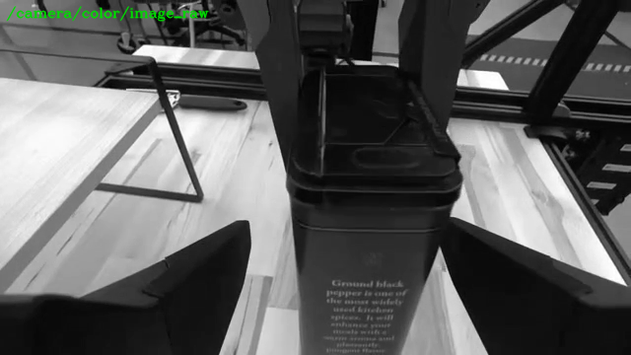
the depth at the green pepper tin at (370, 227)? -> 58 millimetres
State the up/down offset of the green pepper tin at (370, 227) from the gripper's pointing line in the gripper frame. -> up: 28 millimetres
